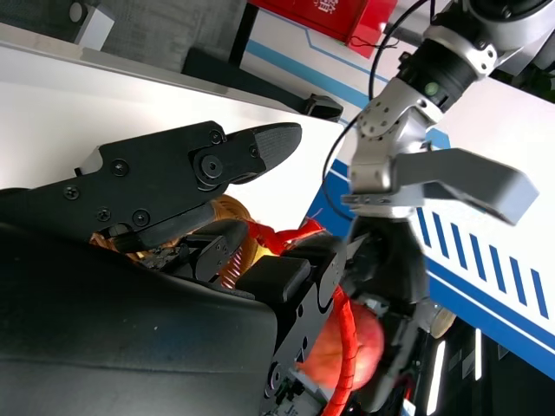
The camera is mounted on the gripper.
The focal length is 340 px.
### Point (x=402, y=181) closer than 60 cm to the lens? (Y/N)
Y

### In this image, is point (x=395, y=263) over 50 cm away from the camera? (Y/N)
N

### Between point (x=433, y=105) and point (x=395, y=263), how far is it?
Approximately 15.1 cm

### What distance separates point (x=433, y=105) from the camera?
Approximately 31.4 cm

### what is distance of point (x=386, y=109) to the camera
Approximately 32.7 cm

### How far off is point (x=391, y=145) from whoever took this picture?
Approximately 31.1 cm

